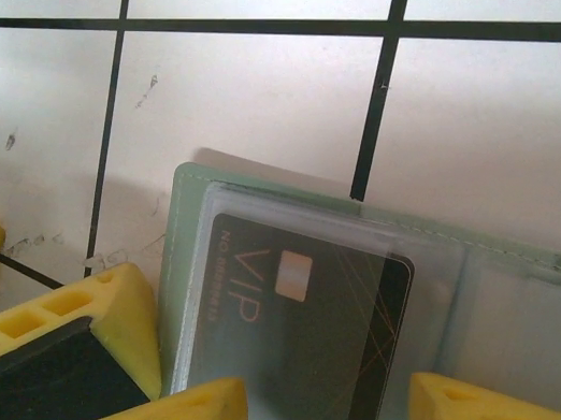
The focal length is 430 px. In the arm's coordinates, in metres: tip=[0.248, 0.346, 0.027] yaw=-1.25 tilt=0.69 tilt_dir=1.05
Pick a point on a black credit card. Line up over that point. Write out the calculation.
Black credit card: pixel (301, 313)
Spot straight below the gripper: (344, 386)
Error right in the image ≈ -0.011 m
Error up in the image ≈ 0.017 m
Image right, in the arm's axes = (cos(yaw), sin(yaw)) = (cos(-1.25), sin(-1.25)) = (0.315, -0.949)
Image up, in the arm's axes = (-sin(yaw), cos(yaw)) = (0.949, 0.315)
Move = error right × image right + error up × image up = -0.011 × (0.315, -0.949) + 0.017 × (0.949, 0.315) = (0.013, 0.016) m
Target = tip + move = (0.248, 0.346) + (0.013, 0.016) = (0.261, 0.362) m
Distance to move = √(0.013² + 0.016²) = 0.021 m
Lined up already (within 0.02 m)? 0.021 ≥ 0.02, so no
